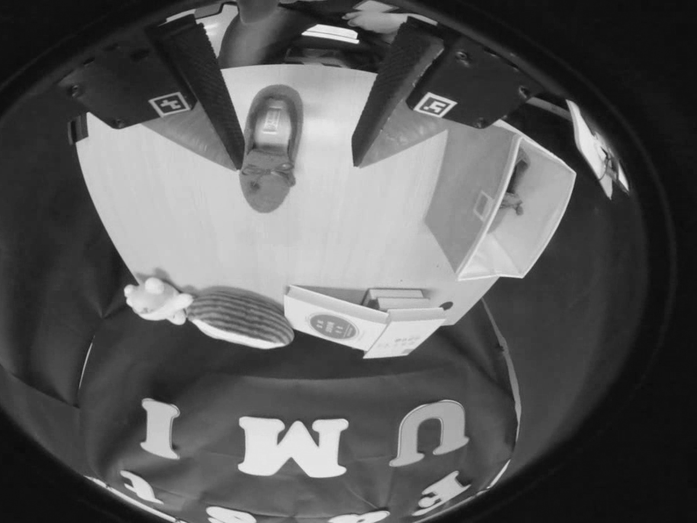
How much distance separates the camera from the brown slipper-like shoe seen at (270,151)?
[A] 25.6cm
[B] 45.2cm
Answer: A
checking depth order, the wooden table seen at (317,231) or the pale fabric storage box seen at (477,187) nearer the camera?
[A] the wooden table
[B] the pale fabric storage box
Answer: B
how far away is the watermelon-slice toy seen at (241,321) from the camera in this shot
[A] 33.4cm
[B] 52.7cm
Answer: B
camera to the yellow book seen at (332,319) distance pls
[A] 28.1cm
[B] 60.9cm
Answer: B
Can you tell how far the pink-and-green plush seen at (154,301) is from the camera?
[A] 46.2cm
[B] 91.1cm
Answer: A
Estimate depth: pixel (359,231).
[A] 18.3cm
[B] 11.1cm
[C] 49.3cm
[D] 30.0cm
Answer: C
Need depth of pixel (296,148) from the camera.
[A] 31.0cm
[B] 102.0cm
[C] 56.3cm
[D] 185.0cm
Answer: A
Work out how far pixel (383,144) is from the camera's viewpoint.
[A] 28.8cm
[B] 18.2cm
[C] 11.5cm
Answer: C
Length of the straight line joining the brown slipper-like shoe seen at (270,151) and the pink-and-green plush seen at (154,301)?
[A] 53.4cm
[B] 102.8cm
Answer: A
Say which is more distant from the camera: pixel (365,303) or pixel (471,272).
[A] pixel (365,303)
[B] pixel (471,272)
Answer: A
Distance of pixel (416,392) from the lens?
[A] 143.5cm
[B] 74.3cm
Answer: B
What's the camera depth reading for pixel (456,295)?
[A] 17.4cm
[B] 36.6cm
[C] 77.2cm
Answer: C
